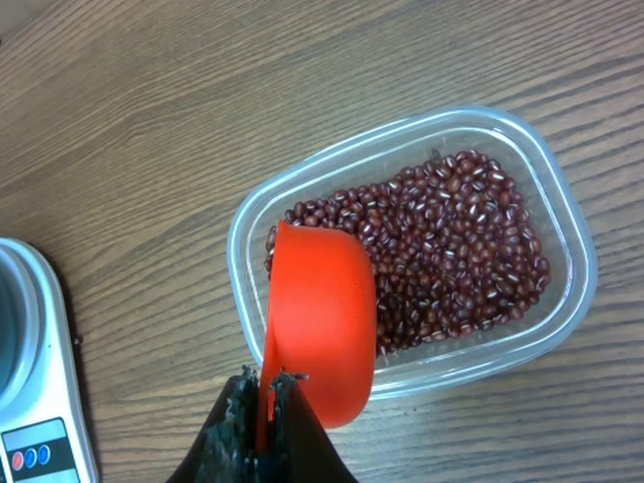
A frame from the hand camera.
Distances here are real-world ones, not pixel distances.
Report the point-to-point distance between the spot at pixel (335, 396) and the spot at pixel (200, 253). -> Around 8.7 inches
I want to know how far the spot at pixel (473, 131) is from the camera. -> Around 8.3 inches
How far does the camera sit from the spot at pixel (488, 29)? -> Around 10.9 inches
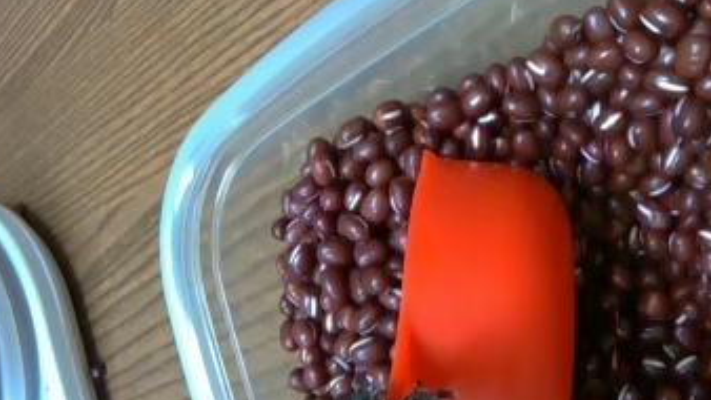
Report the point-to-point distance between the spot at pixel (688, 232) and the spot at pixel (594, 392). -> Around 1.6 inches
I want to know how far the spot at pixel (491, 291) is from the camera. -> Around 4.6 inches
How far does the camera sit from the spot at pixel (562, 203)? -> Around 5.4 inches
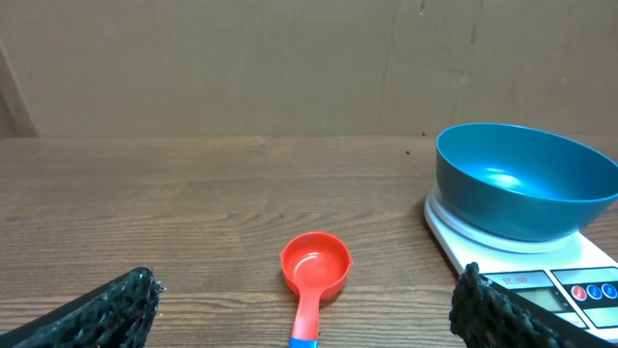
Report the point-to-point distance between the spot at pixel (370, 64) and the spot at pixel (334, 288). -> Around 16.5 inches
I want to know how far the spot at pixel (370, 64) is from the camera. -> Around 21.9 inches
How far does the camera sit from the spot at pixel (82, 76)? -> Around 21.5 inches
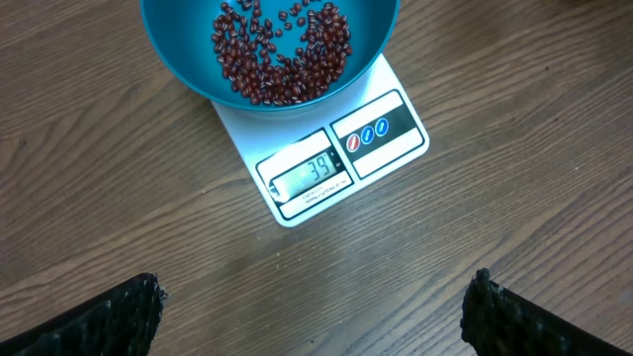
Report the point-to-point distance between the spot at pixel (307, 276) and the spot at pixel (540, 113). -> Around 10.5 inches
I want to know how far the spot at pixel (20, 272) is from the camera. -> Around 11.1 inches
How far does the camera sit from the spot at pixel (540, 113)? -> Around 11.9 inches
